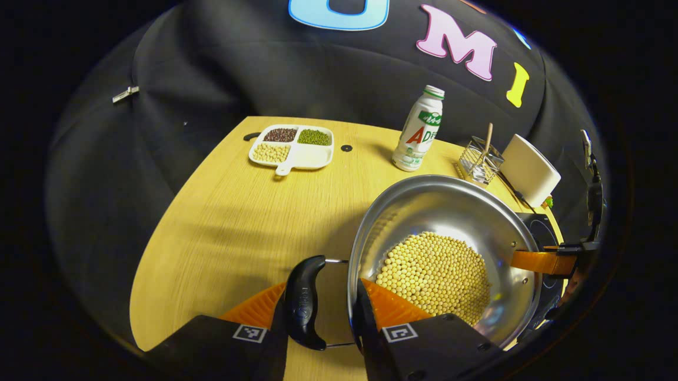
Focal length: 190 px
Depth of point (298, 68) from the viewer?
~16.8in.
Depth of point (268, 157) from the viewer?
~12.5in.
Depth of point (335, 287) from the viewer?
~7.1in.
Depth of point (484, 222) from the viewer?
~8.6in.
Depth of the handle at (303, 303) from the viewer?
~3.8in.
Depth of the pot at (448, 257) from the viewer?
~8.1in.
